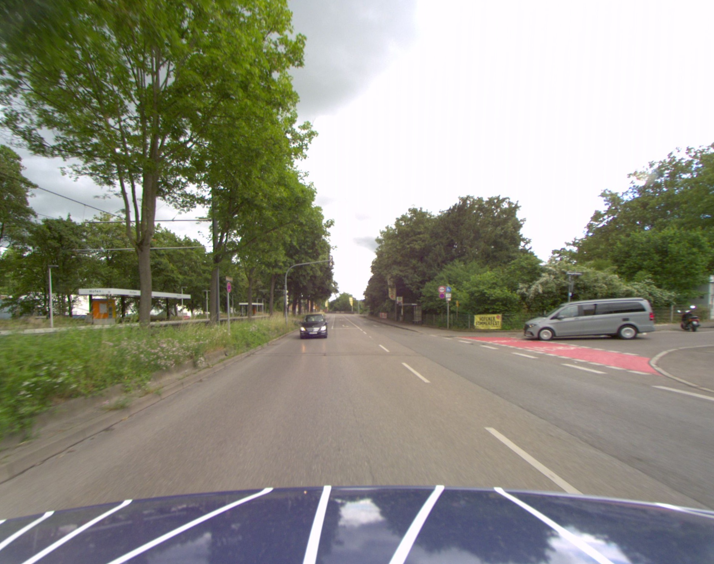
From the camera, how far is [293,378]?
8.69m

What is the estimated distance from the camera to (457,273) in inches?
1248

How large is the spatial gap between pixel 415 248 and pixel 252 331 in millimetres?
25477

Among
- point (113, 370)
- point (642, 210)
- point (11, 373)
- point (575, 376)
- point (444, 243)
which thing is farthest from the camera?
point (642, 210)

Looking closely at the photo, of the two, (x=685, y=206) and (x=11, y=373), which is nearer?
(x=11, y=373)

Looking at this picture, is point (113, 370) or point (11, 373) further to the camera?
point (113, 370)

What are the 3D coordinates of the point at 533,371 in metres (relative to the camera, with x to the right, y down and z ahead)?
(5.19, 2.71, 10.16)

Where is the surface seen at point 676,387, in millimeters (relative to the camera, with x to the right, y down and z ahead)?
(7484, 2544, 8321)

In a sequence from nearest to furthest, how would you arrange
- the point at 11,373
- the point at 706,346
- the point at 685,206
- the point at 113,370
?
1. the point at 11,373
2. the point at 113,370
3. the point at 706,346
4. the point at 685,206

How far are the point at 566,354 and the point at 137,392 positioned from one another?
15.0 metres

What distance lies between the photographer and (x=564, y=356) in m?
13.3

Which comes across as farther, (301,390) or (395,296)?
(395,296)

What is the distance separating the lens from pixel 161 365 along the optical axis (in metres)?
6.83

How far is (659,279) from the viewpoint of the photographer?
23.5 metres

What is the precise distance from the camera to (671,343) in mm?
15928

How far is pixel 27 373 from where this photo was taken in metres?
4.23

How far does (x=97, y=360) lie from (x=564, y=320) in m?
19.0

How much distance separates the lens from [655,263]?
78.8 ft

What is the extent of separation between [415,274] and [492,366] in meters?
27.4

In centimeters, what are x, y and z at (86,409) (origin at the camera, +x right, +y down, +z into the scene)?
(-415, 194, 457)

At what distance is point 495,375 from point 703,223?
51091 millimetres

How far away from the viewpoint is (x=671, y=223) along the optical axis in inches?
1879

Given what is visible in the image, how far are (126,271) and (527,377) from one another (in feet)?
126
